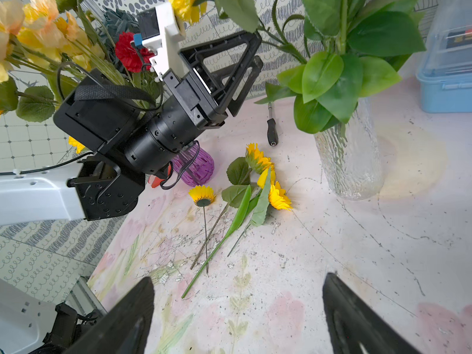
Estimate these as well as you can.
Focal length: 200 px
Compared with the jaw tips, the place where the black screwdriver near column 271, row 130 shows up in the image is higher.
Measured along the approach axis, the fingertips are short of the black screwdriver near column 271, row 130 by 43.9 cm.
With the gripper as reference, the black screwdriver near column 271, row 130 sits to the right.
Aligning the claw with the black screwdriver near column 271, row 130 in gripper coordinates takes 8.8 cm to the right and 4.8 cm down.
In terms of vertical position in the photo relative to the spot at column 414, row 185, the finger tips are further down.
